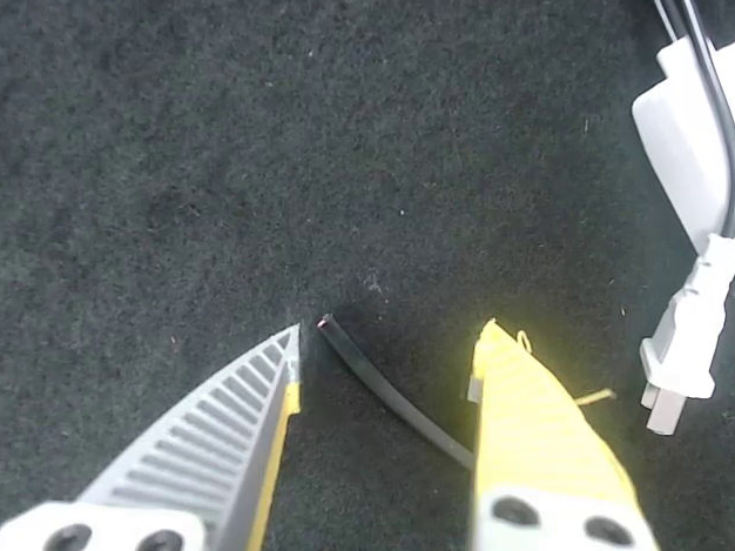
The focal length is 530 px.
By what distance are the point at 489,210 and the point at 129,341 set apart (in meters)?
0.094

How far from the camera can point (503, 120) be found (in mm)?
134

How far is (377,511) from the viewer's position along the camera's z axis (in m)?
0.141

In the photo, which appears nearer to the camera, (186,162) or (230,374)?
(230,374)

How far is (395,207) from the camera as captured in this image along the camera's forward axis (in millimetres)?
132

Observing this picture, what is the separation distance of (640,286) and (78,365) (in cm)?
14.4

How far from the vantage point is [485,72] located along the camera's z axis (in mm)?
132

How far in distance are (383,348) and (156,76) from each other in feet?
0.276

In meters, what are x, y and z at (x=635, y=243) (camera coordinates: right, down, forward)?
(0.071, -0.008, 0.143)

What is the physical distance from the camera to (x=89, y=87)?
12.0 centimetres

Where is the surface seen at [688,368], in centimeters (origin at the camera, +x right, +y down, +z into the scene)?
(7.5, 2.2, 12.7)

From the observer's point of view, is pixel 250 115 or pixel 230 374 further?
pixel 250 115

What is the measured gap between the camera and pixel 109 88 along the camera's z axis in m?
0.121

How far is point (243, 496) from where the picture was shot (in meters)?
0.078

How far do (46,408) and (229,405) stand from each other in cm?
6.2

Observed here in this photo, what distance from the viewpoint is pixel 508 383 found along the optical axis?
0.351 feet
